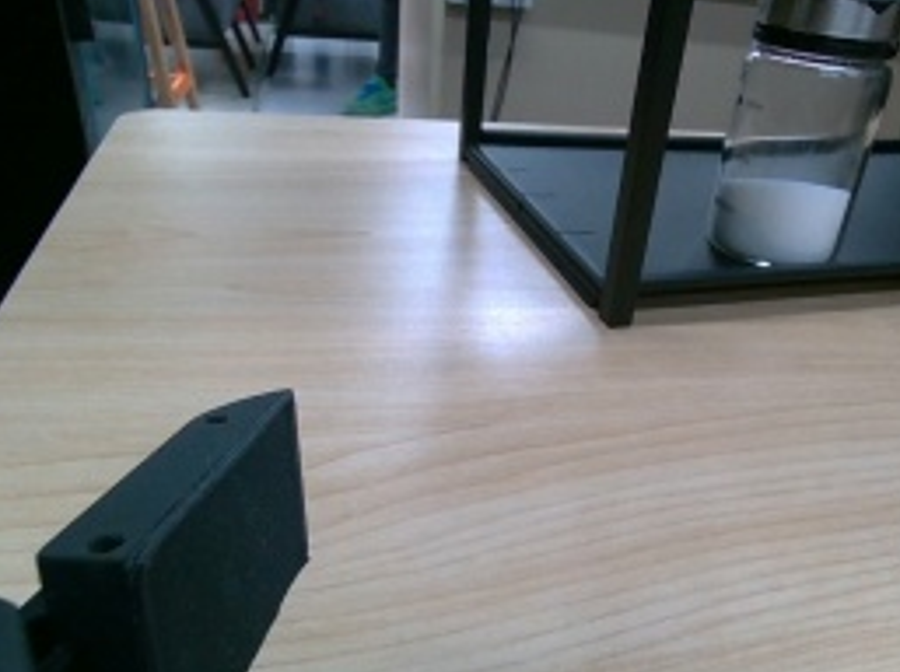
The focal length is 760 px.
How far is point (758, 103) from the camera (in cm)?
29.8
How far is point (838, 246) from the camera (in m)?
0.328
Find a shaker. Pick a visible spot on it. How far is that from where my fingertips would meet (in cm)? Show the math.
Where the fingertips would meet: pixel (603, 435), depth ≈ 11.4 cm
Shaker: pixel (814, 75), depth ≈ 28.3 cm
Forward = object depth - fingertip depth = 28.3 - 11.4 = 16.9 cm
Right of the fingertips ≈ 9.4 cm
Down from the fingertips ≈ -12.4 cm
Distance = √(forward² + right² + down²) = √(16.9² + 9.4² + (-12.4)²) = 23.0 cm
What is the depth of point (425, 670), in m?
0.154
